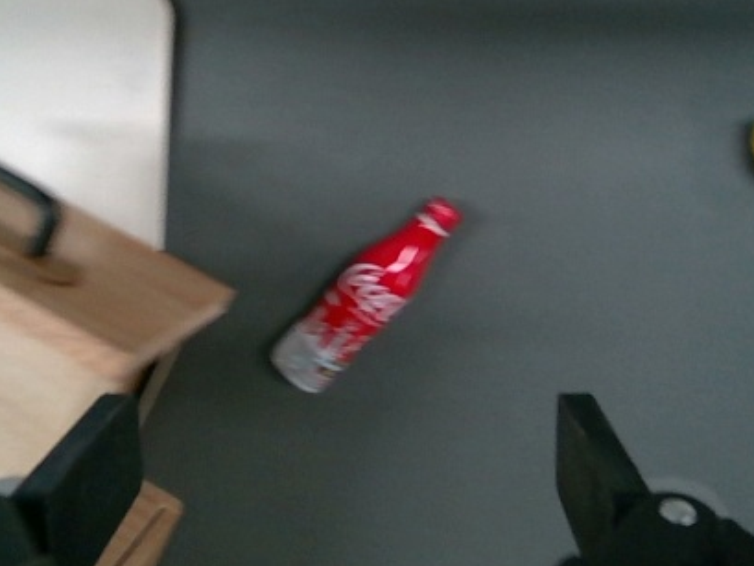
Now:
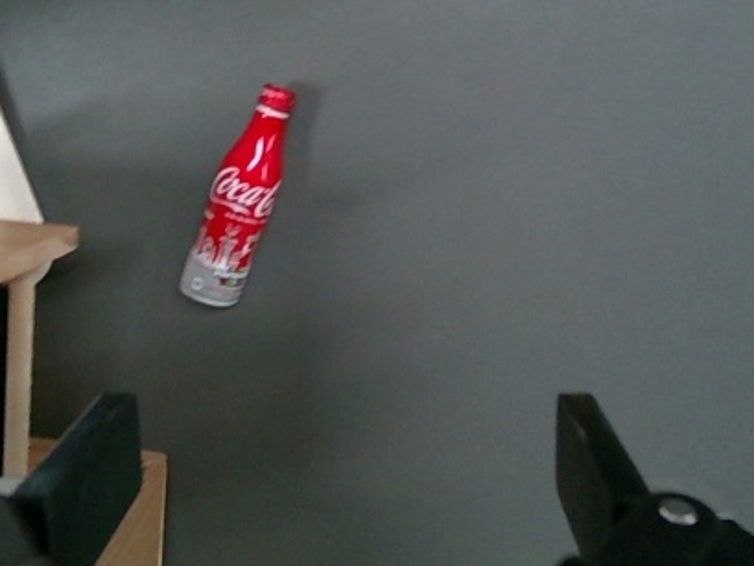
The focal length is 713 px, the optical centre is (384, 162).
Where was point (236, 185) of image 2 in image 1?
[373, 284]
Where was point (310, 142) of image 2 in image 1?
[448, 264]
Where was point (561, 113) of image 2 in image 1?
[704, 331]
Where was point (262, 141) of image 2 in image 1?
[413, 250]
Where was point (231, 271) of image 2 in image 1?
[331, 362]
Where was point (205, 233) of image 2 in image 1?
[322, 316]
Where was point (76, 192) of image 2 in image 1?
[204, 219]
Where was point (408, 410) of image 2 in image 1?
[436, 556]
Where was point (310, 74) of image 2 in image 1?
[477, 199]
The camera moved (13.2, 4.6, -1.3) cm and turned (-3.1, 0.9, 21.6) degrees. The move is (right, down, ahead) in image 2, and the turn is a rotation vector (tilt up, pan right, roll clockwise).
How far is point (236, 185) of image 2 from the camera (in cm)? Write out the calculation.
Same point in image 1: (373, 284)
Lens distortion: small
Without the rotation = (373, 284) rotated by (3.1, -0.9, -21.6) degrees = (400, 243)
Shift in x = 400 − 236 = 164 px
Pixels from centre = 400 − 384 = 16 px
Depth = (focal length × move right − pixels from centre × move ahead) ÷ shift = (713 × 13.2 − 16 × (-1.3)) ÷ 164 = (9411.6 − (-20.8)) ÷ 164 = 9432.4 ÷ 164 = 57.5 cm
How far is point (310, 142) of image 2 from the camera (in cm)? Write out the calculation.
Same point in image 1: (448, 264)
Lens distortion: small
Without the rotation = (448, 264) rotated by (3.1, -0.9, -21.6) degrees = (462, 197)
Shift in x = 462 − 310 = 152 px
Pixels from centre = 462 − 384 = 78 px
Depth = (focal length × move right − pixels from centre × move ahead) ÷ shift = (713 × 13.2 − 78 × (-1.3)) ÷ 152 = (9411.6 − (-101.4)) ÷ 152 = 9513 ÷ 152 = 62.6 cm
